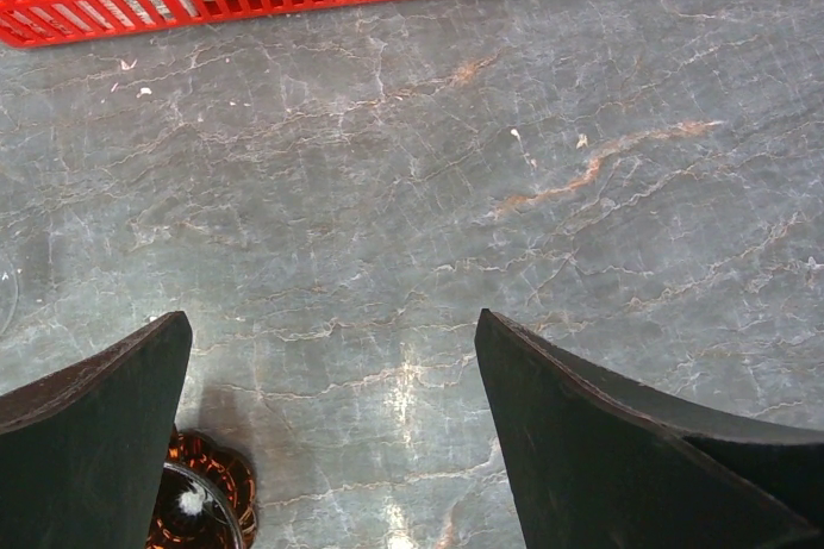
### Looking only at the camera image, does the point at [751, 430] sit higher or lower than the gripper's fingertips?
The point at [751, 430] is lower in the camera image.

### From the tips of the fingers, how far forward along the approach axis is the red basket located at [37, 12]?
Something like 24.9 cm.

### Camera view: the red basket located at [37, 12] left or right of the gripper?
Confirmed: left.

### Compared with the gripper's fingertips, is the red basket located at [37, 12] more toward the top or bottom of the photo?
The red basket located at [37, 12] is nearer the top of the photo than the gripper's fingertips.

